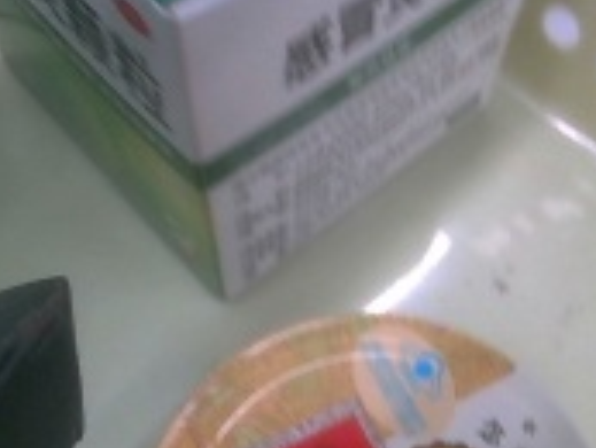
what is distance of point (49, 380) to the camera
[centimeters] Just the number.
8.5
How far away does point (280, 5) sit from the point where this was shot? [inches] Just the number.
3.6
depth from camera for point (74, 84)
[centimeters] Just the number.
13.1
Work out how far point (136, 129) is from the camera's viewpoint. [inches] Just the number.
4.6
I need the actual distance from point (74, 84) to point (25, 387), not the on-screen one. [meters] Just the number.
0.067
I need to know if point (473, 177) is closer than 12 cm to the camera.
no
